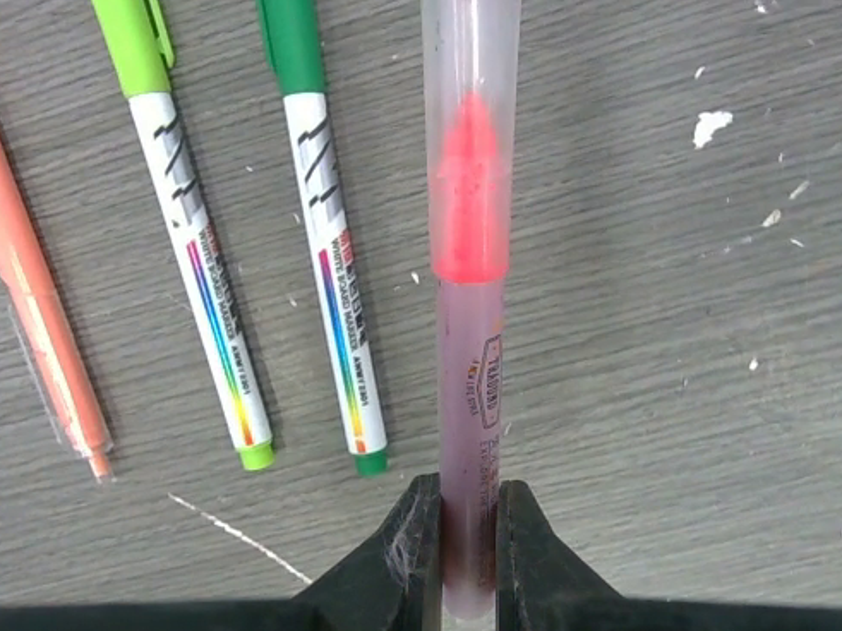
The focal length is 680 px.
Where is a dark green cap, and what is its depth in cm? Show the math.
Location: (290, 31)
Opposite edges: (266, 48), (319, 41)
Size in the image = √((319 - 266)² + (48 - 41)²) = 53 px
Actual size ≈ 1.3 cm
Distance = focal length · actual size / size in the image = 680 · 1.3 / 53 = 16.7 cm
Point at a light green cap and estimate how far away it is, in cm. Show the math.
Location: (138, 42)
Opposite edges: (110, 52), (167, 33)
Size in the image = √((167 - 110)² + (52 - 33)²) = 60 px
Actual size ≈ 1.4 cm
Distance = focal length · actual size / size in the image = 680 · 1.4 / 60 = 15.9 cm
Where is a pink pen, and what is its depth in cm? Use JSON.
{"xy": [470, 33], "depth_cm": 8.4}
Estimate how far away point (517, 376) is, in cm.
18.7
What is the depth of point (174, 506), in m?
0.206
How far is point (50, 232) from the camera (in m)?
0.181
